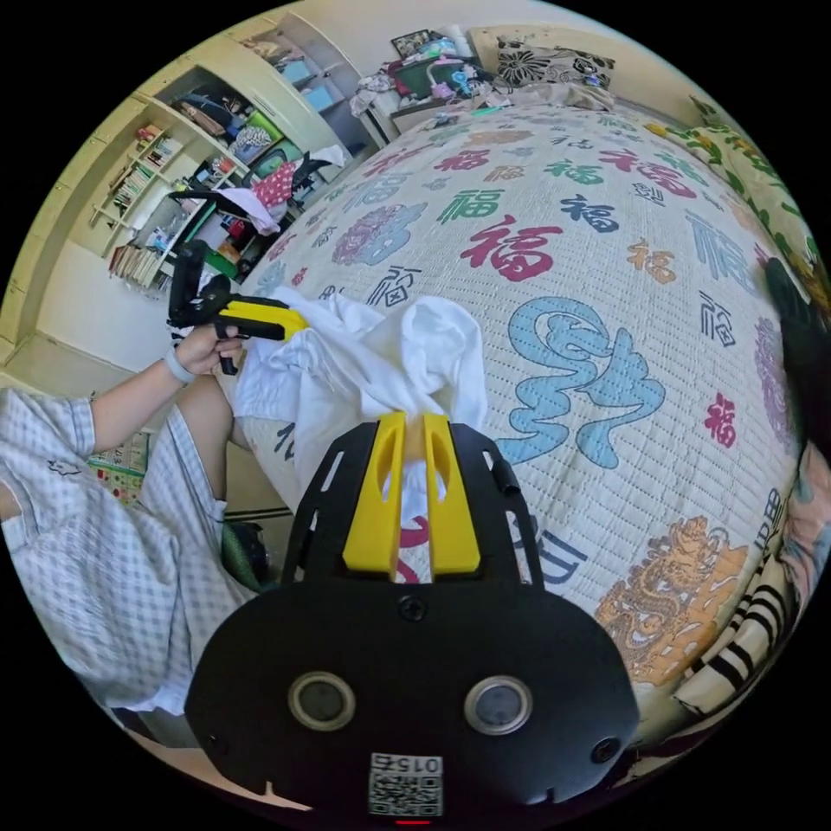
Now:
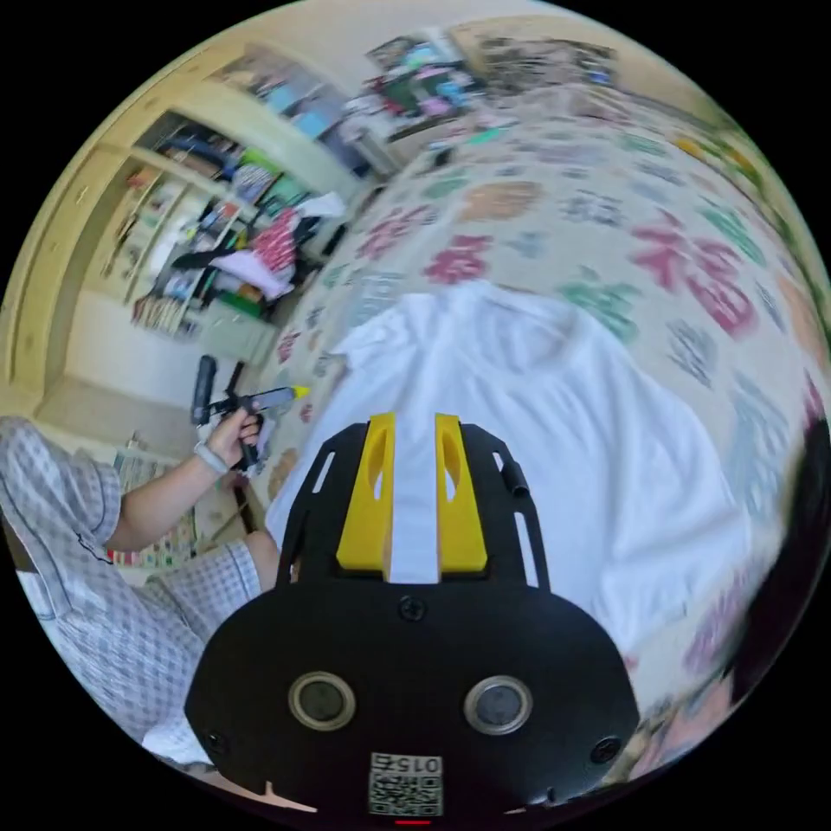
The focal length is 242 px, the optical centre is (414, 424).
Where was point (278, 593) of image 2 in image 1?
on the gripper
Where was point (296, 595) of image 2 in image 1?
on the gripper
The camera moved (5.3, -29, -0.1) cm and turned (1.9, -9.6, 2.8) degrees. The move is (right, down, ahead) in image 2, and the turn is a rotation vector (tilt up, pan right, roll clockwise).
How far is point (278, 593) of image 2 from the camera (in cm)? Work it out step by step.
Match in image 1: it moves with the camera, so can't triangulate
Depth by eye ≈ 4.5 cm
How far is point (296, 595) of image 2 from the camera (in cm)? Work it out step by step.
Match in image 1: it moves with the camera, so can't triangulate
Depth by eye ≈ 4.5 cm
